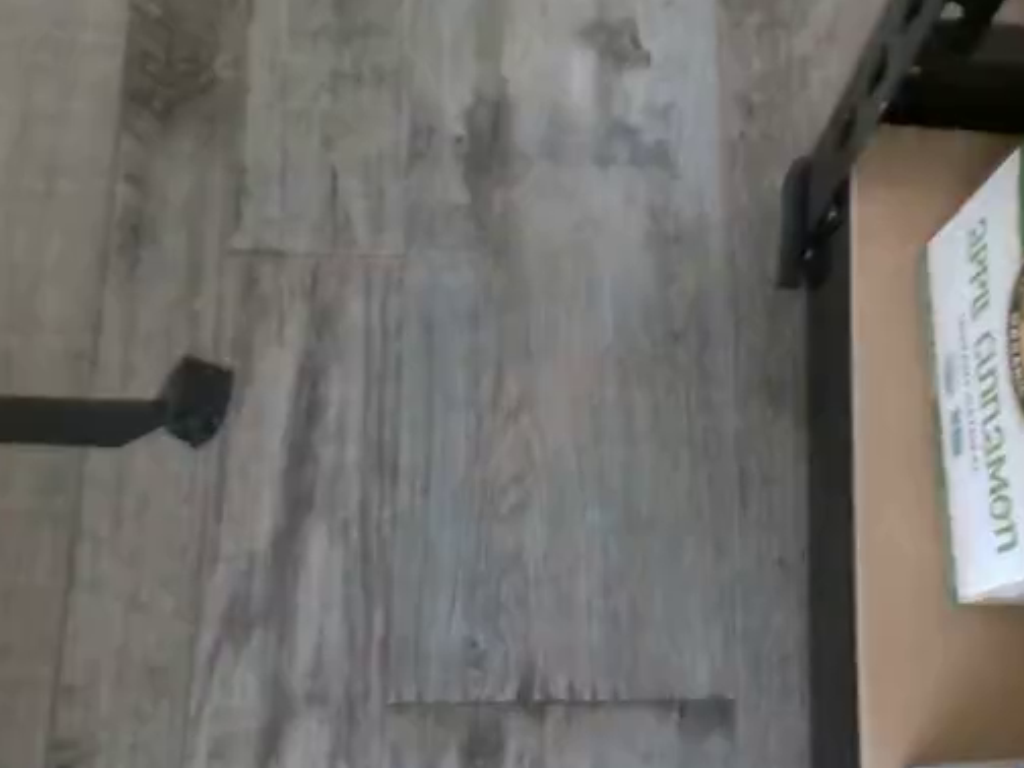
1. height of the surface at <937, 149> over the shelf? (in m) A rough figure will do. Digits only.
0.00
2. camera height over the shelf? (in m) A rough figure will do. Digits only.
0.39
